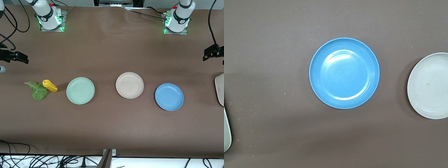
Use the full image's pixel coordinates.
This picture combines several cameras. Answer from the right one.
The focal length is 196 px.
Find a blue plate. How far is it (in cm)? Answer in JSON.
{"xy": [344, 73], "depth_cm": 56.2}
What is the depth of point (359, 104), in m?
0.566
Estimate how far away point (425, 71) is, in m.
0.582
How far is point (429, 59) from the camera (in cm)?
57.2
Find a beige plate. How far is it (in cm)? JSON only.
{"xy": [439, 85], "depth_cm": 59.2}
